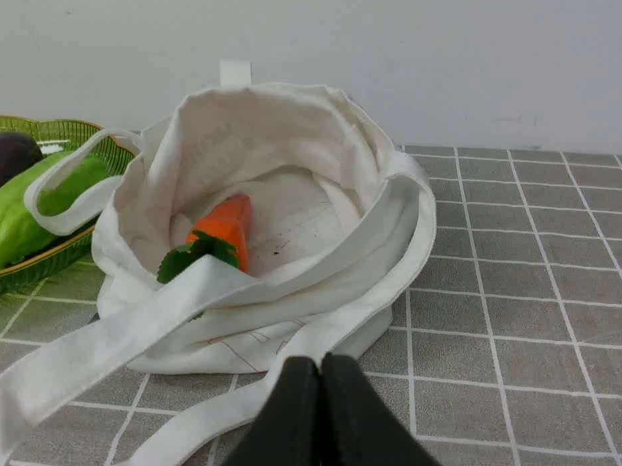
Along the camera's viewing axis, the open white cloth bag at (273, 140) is 46 centimeters out.
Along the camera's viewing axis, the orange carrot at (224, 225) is 36 centimeters out.
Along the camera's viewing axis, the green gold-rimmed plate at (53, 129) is 50 centimeters out.
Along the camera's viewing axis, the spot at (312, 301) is 34 centimeters out.
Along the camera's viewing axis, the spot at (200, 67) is 55 centimeters out.
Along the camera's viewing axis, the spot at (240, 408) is 30 centimeters out.
